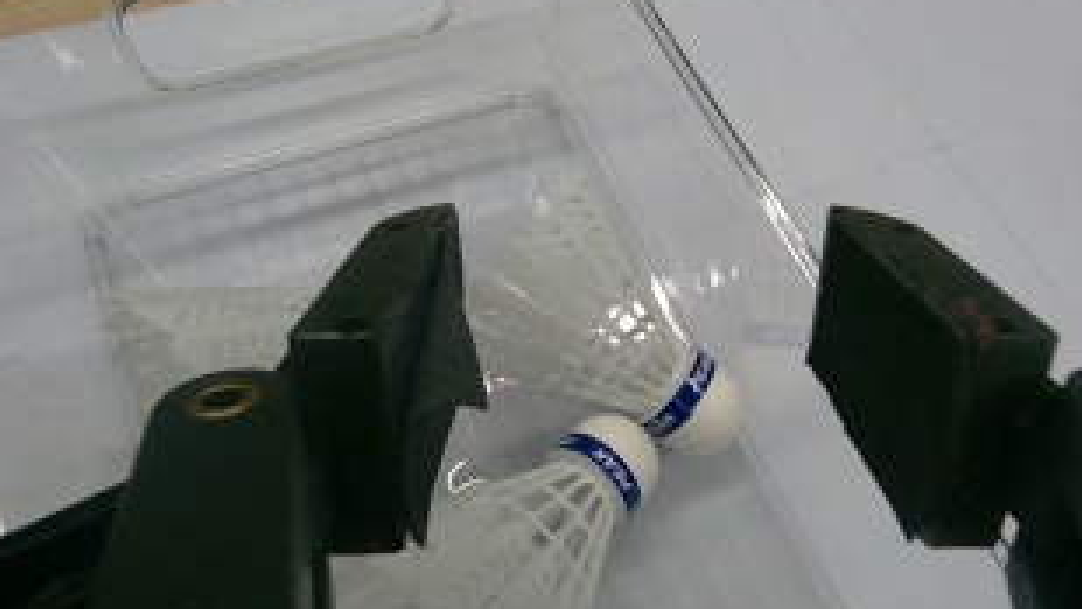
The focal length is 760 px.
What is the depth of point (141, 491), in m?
0.063
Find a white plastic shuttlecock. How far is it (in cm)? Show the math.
Pixel: (579, 334)
Edges: (539, 387), (664, 297)
Size in pixels = √((664 − 539)² + (387 − 297)²) = 154 px
Real size ≈ 3.9 cm
Depth = focal length × real size / size in pixels = 760 × 3.9 / 154 = 19.2 cm
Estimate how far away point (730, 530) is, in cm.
20.7
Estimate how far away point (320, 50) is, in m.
0.266
